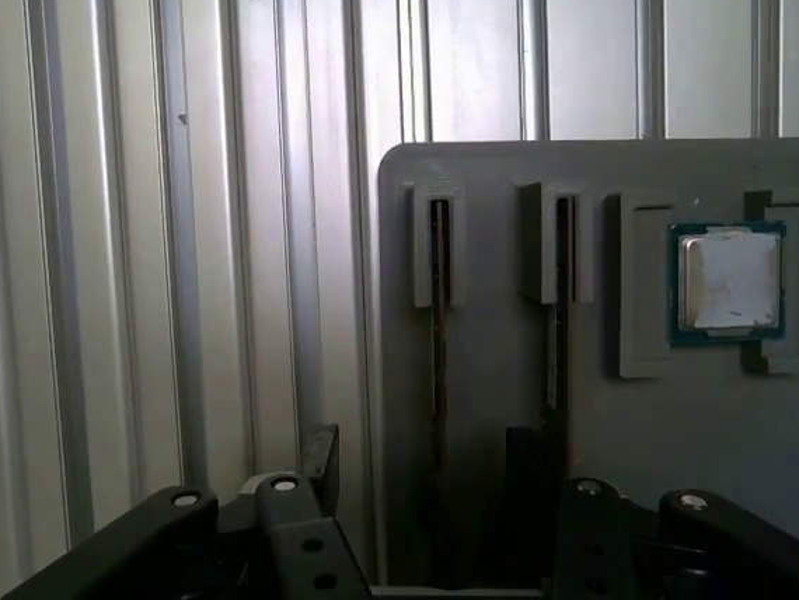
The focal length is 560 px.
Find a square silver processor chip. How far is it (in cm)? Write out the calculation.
Location: (729, 264)
Edge pixels: (730, 227), (730, 331)
Size in the image = 331 − 227 = 104 px
Real size ≈ 3.2 cm
Depth = focal length × real size / size in the image = 560 × 3.2 / 104 = 17.2 cm
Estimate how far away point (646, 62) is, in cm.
18.2
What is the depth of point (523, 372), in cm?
18.0
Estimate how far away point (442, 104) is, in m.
0.181
